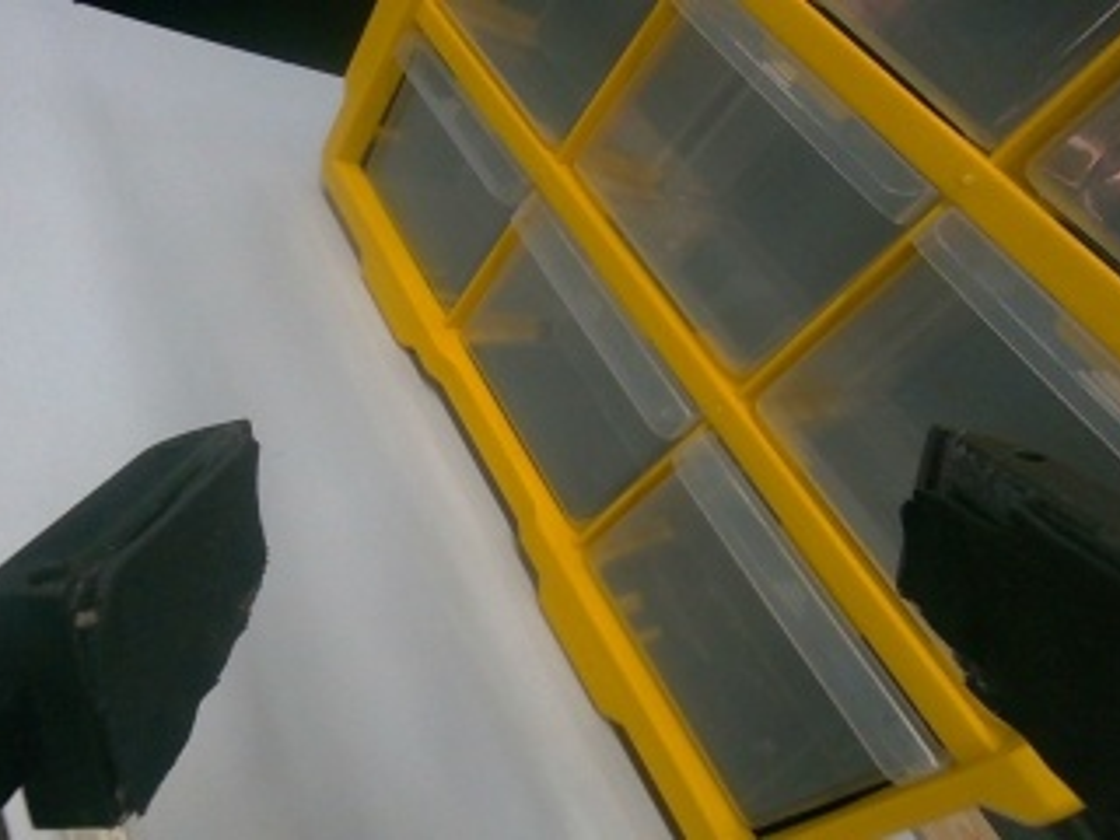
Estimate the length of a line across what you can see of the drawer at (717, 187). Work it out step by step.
Real size: about 7.9 cm
Opposite edges: (645, 261), (820, 85)
Size in pixels = sqrt((820 - 645)^2 + (261 - 85)^2) = 248 px
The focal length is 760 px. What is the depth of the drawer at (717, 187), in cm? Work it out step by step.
Distance from the camera = focal length * real size / size in pixels = 760 * 7.9 / 248 = 24.2 cm
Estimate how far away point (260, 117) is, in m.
0.431
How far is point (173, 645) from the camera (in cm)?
7.3
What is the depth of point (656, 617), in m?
0.280
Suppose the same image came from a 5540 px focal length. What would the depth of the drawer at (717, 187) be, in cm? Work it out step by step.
Distance from the camera = focal length * real size / size in pixels = 5540 * 7.9 / 248 = 176.5 cm
